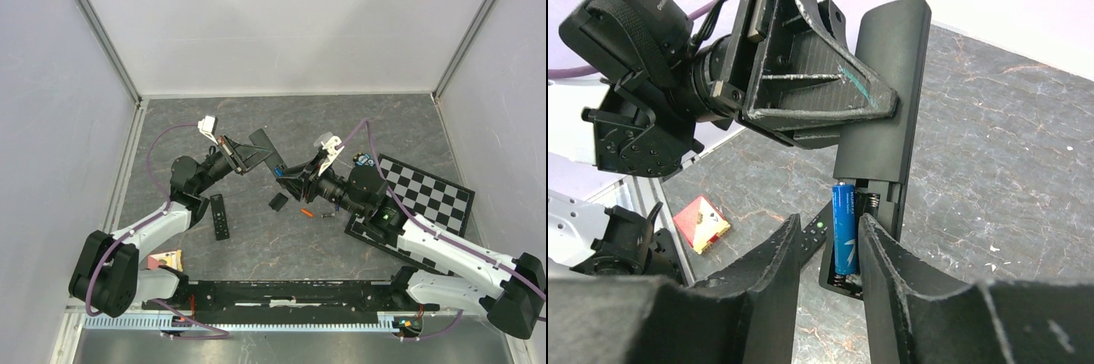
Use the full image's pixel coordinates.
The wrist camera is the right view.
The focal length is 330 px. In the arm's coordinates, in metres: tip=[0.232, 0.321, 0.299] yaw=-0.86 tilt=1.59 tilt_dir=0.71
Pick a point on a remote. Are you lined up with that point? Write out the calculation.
Remote: at (872, 148)
Where the gripper would land if lowered straight down: (832, 223)
Error right in the image ≈ 0.023 m
Error up in the image ≈ 0.029 m
Image right, in the arm's axes = (cos(yaw), sin(yaw)) = (cos(-0.86), sin(-0.86)) = (0.652, -0.758)
Image up, in the arm's axes = (-sin(yaw), cos(yaw)) = (0.758, 0.652)
Move = error right * image right + error up * image up = 0.023 * (0.652, -0.758) + 0.029 * (0.758, 0.652) = (0.037, 0.001) m
Goal = tip + move = (0.232, 0.321) + (0.037, 0.001) = (0.269, 0.322) m
Distance to move = sqrt(0.037^2 + 0.001^2) = 0.037 m
Lined up (within 0.02 m)? 0.037 >= 0.02, so no
